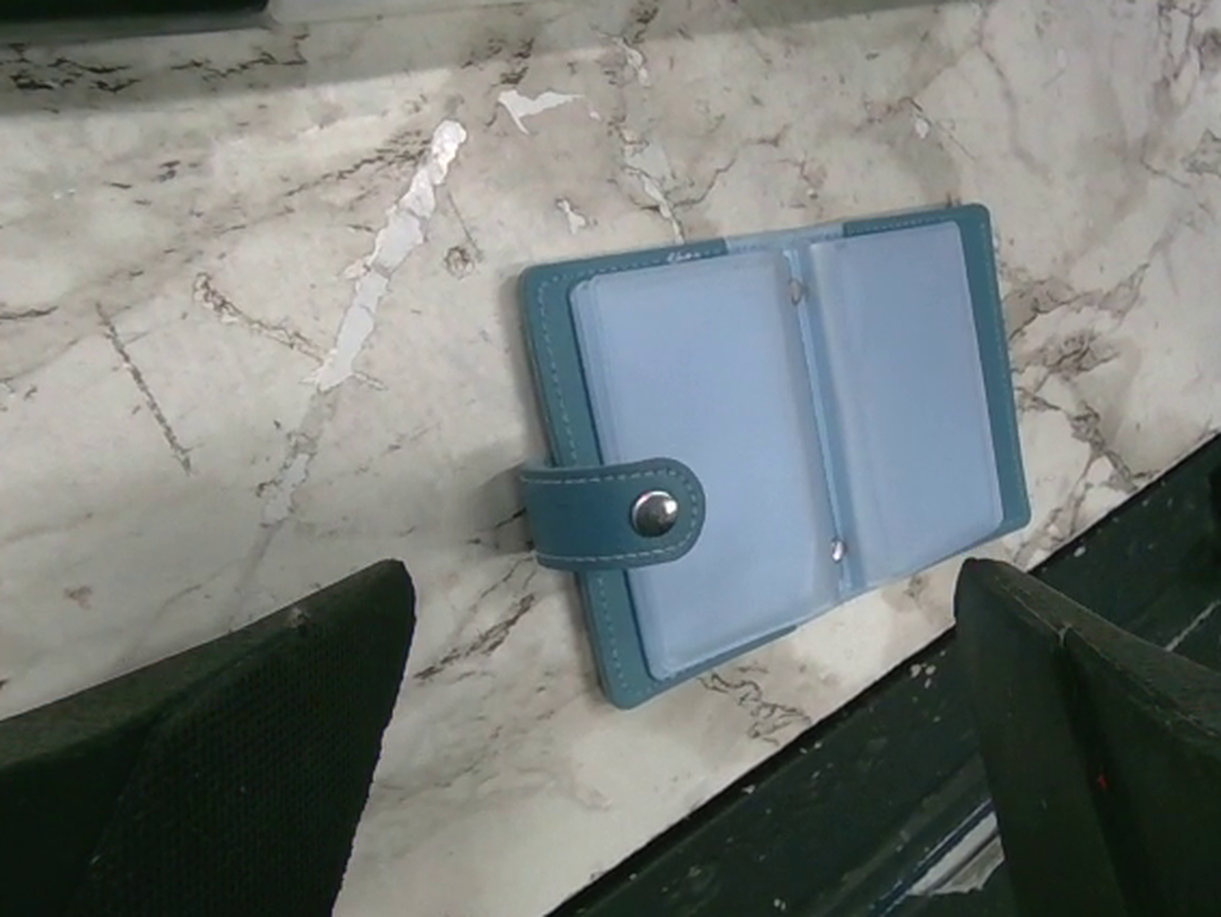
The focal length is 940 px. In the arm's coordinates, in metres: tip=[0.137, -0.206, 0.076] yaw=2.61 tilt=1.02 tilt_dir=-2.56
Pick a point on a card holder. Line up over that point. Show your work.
Card holder: pixel (775, 376)
Going straight down, the gripper lands at: (537, 552)
Offset right in the picture ≈ 0.069 m
Offset up in the picture ≈ 0.040 m
Picture right, in the arm's axes = (cos(yaw), sin(yaw)) = (cos(2.61), sin(2.61)) = (-0.862, 0.507)
Picture up, in the arm's axes = (-sin(yaw), cos(yaw)) = (-0.507, -0.862)
Move = offset right × picture right + offset up × picture up = 0.069 × (-0.862, 0.507) + 0.040 × (-0.507, -0.862) = (-0.080, 0.001) m
New position = tip + move = (0.137, -0.206) + (-0.080, 0.001) = (0.057, -0.205) m
Distance to move = √((-0.080)² + 0.001²) = 0.080 m
Lined up to begin with (within 0.02 m)? 0.080 ≥ 0.02, so no
